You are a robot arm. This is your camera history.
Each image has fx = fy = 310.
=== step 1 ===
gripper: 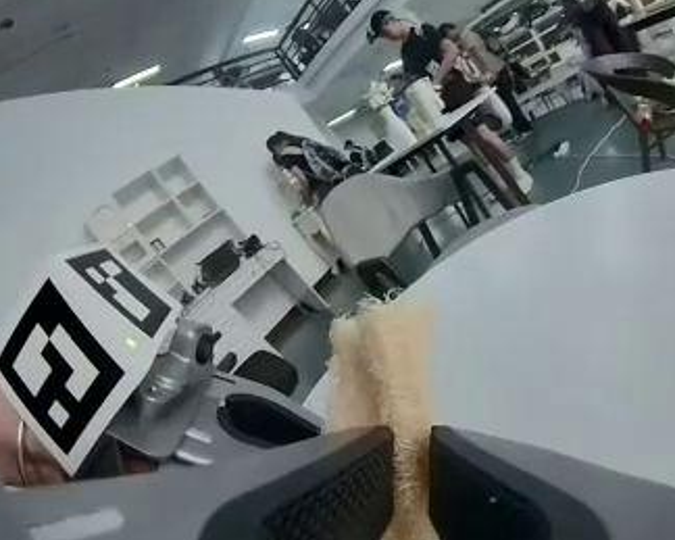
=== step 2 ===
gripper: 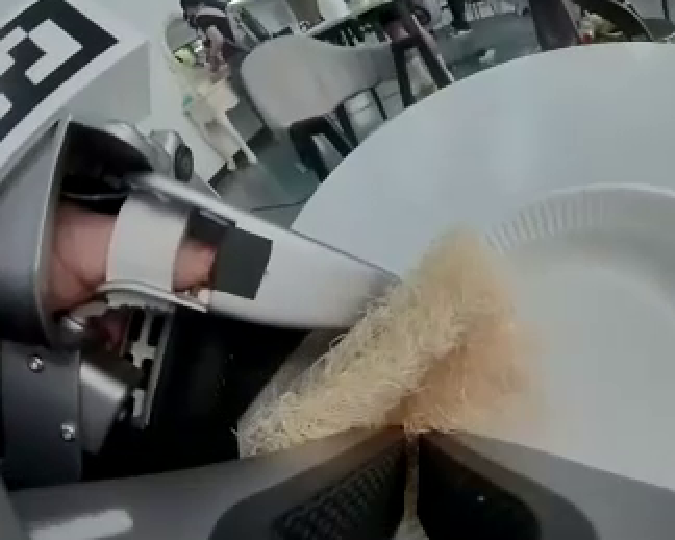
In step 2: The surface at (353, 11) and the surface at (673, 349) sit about 138 cm from each other.
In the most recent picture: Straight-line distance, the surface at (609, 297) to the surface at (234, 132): 311 cm.
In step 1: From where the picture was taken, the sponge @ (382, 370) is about 12 cm away.
